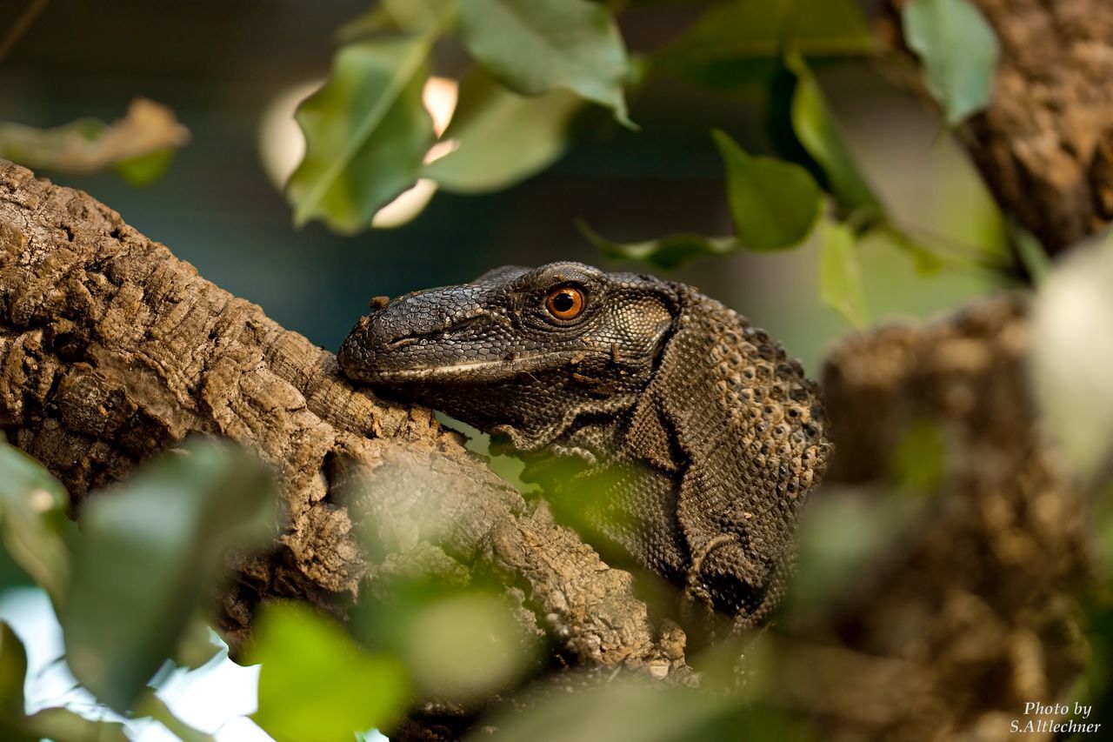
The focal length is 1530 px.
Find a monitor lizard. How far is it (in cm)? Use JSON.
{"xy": [621, 412], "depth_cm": 57.2}
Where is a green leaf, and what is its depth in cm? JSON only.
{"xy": [157, 560], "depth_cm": 33.4}
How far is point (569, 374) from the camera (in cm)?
56.6
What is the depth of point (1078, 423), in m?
0.33
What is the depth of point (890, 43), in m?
0.69
